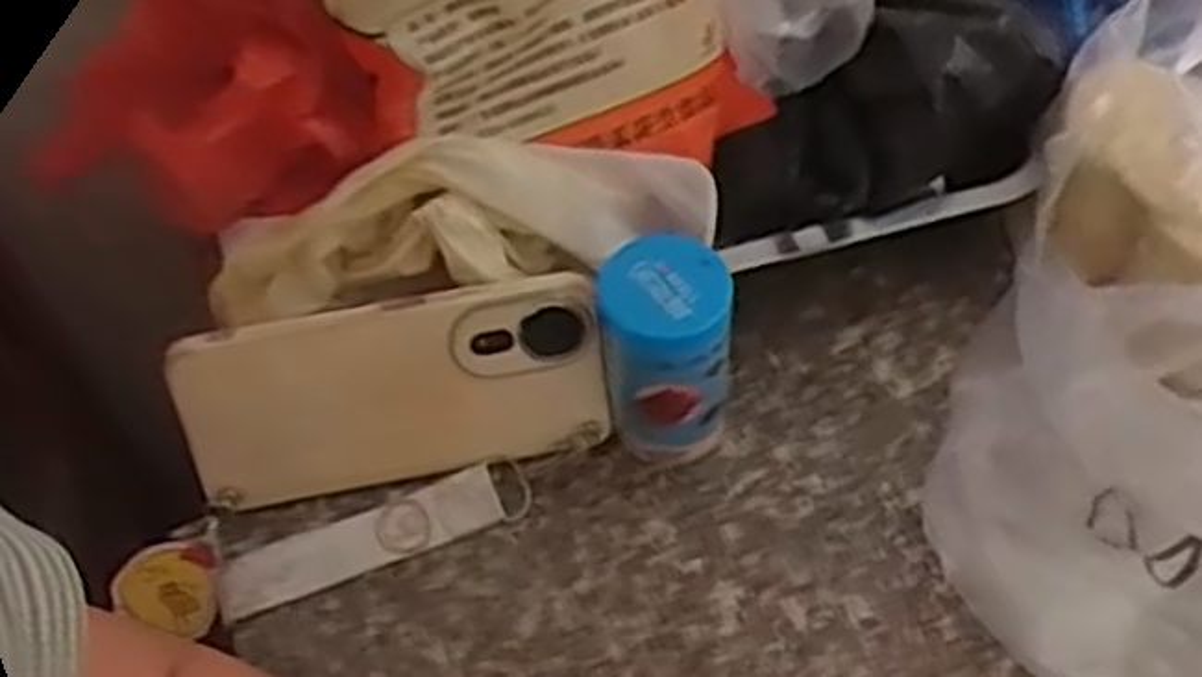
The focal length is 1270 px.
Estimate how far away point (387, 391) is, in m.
0.50
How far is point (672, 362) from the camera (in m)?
0.48
